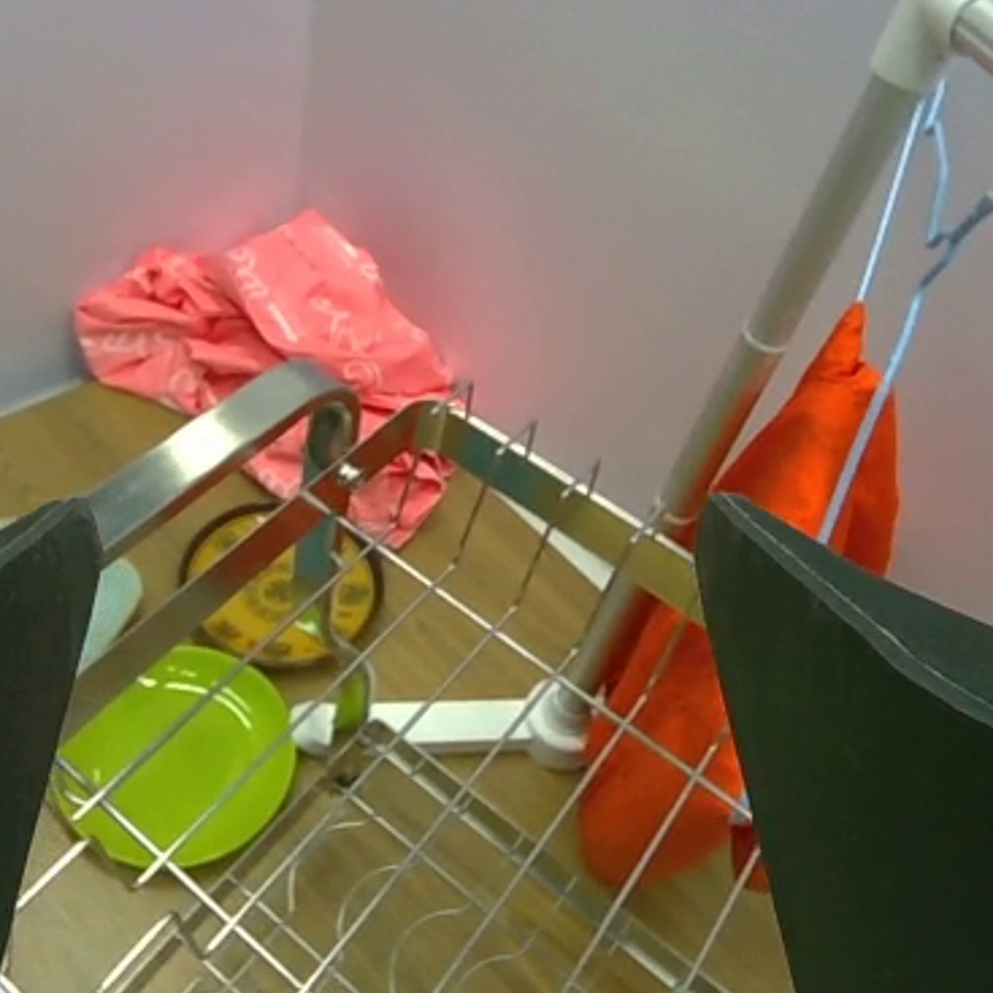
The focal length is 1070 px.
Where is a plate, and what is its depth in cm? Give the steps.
Position in the image: (190, 775)
Edge pixels: (102, 848), (268, 682)
Size in the image = √((268 - 102)² + (848 - 682)²) = 235 px
Real size ≈ 14.3 cm
Distance = focal length × real size / size in the image = 1070 × 14.3 / 235 = 65.1 cm
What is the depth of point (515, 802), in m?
0.699
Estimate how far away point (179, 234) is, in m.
0.965
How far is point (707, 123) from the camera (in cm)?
67.1
